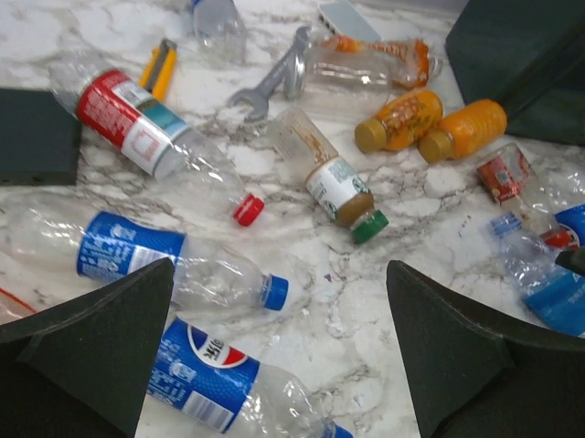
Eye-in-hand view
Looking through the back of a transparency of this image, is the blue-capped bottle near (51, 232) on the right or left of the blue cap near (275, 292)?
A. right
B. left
A. right
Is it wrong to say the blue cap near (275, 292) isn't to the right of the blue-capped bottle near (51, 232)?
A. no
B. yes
B. yes
